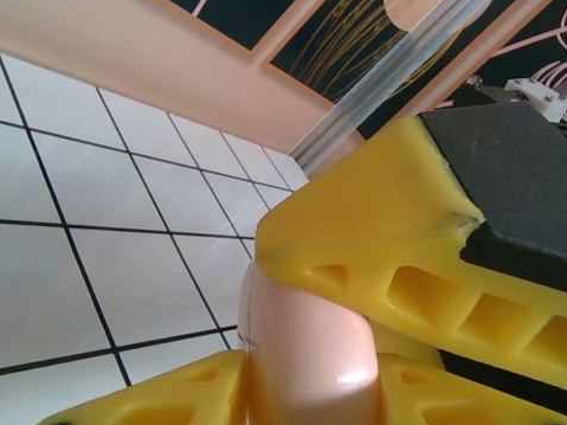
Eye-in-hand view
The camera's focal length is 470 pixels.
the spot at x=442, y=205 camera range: 0.070 m
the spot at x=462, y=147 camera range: 0.082 m
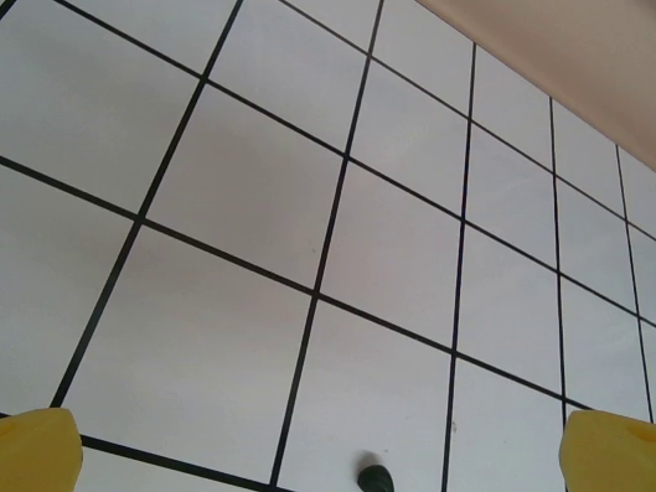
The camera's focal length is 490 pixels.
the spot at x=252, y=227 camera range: 0.265 m
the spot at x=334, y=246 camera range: 0.288 m
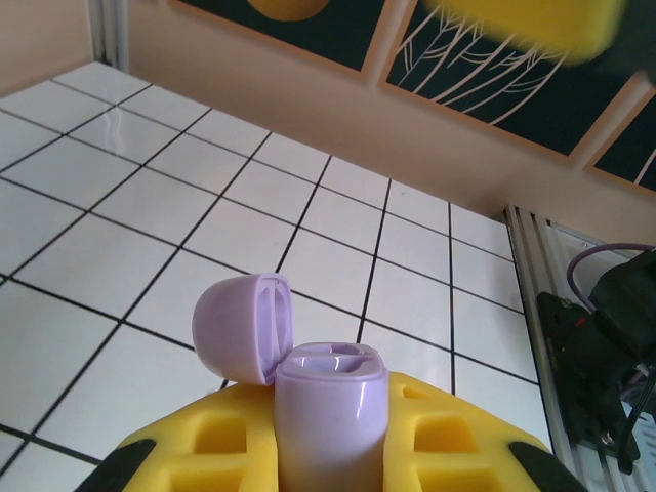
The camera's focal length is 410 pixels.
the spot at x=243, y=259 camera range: 0.425 m
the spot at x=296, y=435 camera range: 0.063 m
